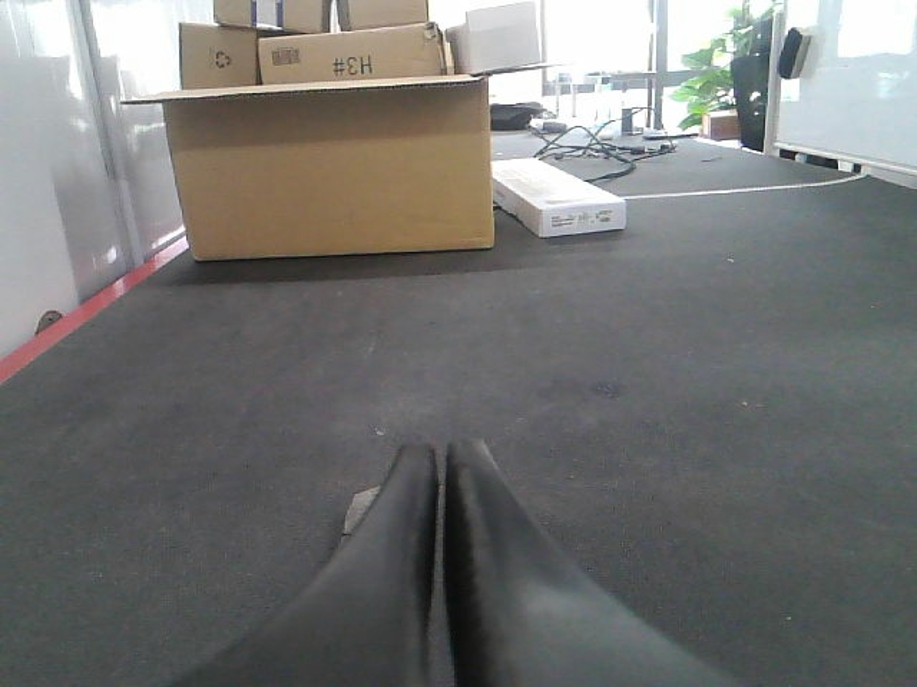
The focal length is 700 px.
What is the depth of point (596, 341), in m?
0.68
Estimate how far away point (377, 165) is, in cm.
100.7
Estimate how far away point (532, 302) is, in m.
0.80
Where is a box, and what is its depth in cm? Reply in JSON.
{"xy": [348, 165], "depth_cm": 100.8}
